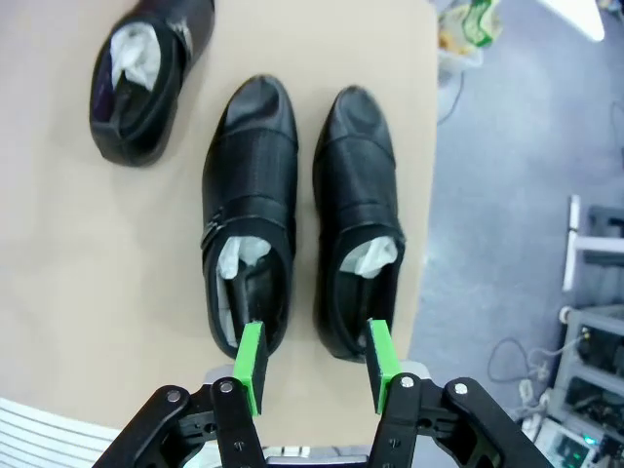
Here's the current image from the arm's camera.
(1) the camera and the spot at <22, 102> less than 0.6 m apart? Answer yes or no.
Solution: yes
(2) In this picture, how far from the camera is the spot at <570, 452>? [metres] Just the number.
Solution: 1.389
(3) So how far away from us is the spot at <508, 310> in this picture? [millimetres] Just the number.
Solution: 1500
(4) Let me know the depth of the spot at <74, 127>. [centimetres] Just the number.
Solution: 31.0
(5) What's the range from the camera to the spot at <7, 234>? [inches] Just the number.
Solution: 11.7
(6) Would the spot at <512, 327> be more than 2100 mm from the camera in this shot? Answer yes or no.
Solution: no
